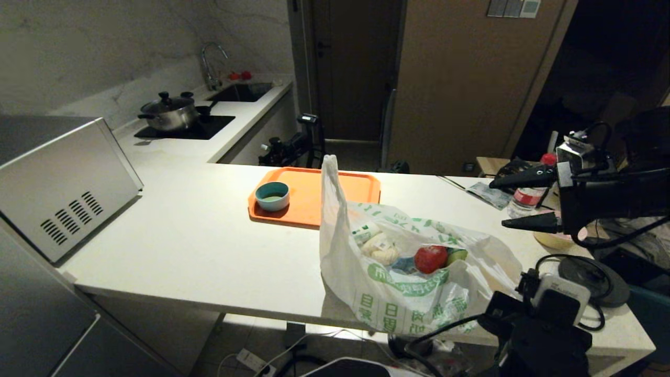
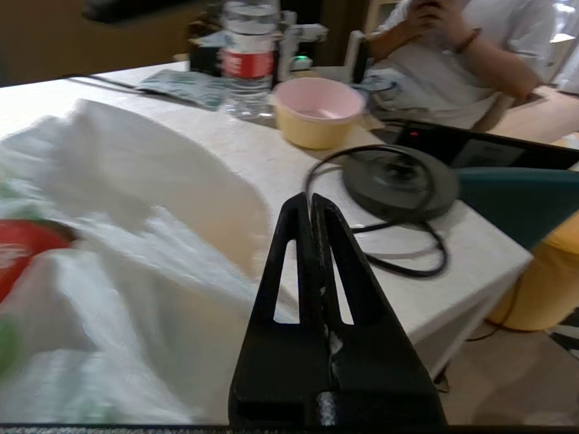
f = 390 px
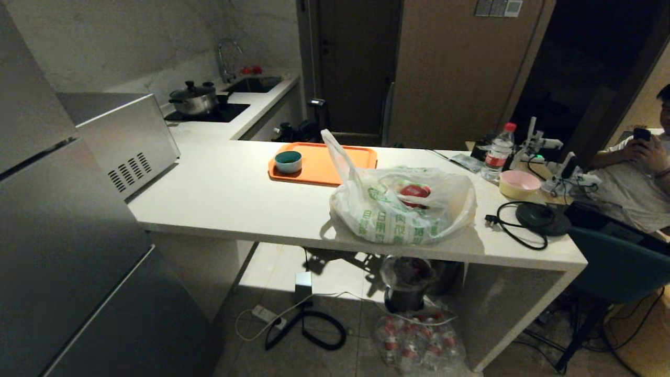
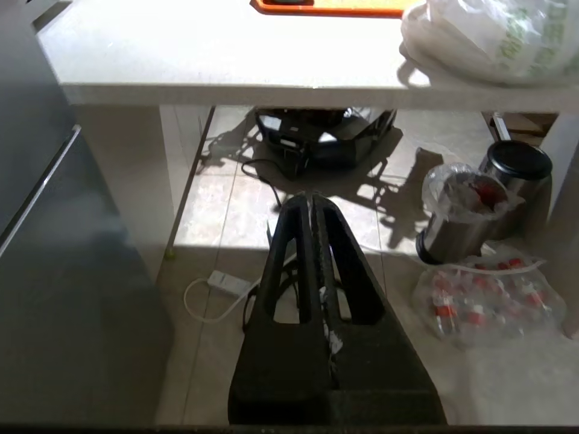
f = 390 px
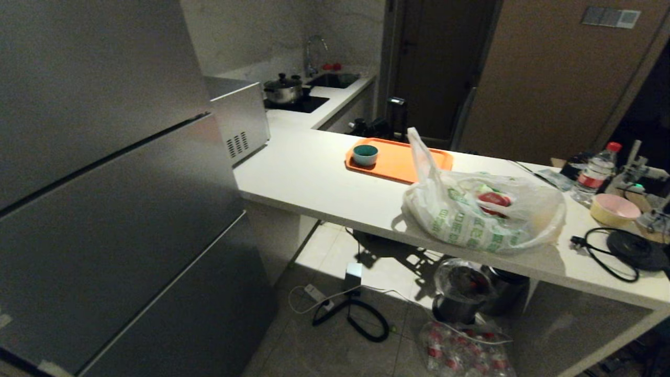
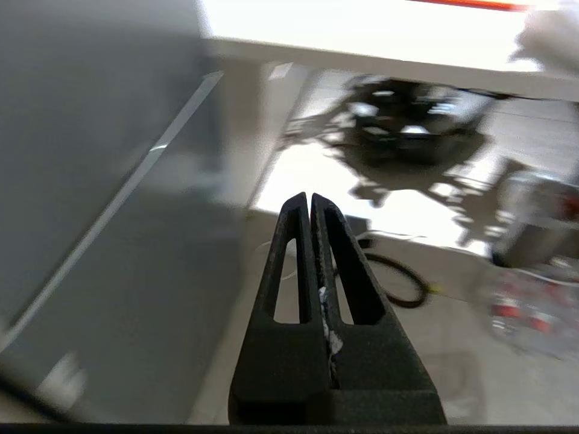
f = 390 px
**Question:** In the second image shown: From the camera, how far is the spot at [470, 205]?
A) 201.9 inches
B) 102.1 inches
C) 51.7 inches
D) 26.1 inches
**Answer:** D

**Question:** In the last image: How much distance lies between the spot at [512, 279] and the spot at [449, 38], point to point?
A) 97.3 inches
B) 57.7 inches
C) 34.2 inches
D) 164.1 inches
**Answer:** C

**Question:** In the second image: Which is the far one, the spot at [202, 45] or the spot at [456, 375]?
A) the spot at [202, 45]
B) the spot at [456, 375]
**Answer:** B

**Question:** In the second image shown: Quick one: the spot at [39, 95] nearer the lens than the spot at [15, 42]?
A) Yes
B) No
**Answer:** A

